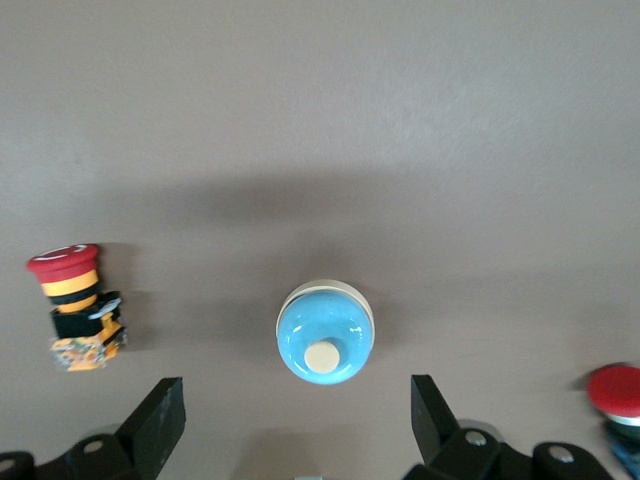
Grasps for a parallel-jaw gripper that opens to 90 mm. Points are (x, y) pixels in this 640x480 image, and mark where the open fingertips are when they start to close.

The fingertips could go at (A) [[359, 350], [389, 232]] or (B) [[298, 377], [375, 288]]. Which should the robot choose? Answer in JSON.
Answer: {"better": "B", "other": "finger_hits_object"}

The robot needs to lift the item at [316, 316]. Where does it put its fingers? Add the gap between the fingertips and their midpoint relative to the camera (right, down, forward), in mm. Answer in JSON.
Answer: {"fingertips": [[264, 315], [388, 334]], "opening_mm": 80, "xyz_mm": [3, 53, 247]}

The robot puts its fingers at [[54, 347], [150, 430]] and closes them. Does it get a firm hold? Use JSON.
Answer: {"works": false, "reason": "slips"}

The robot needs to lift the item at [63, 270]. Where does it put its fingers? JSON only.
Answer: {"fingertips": [[69, 237], [115, 360]]}

